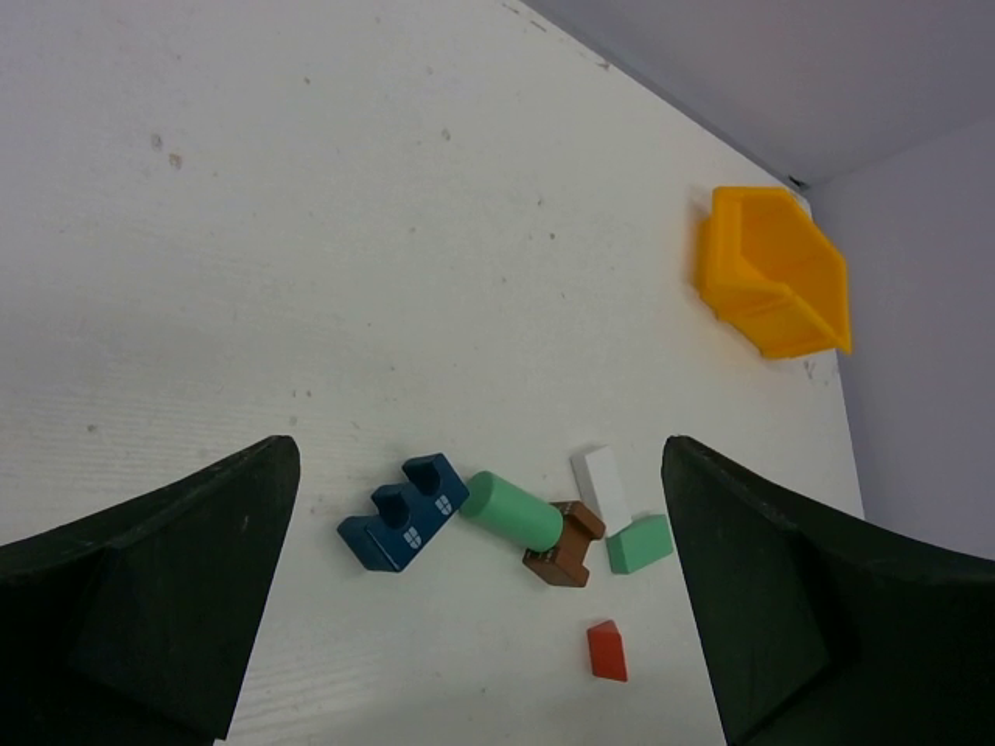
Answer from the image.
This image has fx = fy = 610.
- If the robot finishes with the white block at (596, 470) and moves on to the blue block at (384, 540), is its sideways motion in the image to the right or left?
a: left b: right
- a: left
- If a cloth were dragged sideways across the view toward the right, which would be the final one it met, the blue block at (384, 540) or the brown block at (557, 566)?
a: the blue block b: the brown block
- b: the brown block
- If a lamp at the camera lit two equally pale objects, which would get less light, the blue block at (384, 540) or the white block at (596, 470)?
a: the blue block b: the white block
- b: the white block
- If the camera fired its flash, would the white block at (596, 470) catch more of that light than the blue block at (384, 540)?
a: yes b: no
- b: no
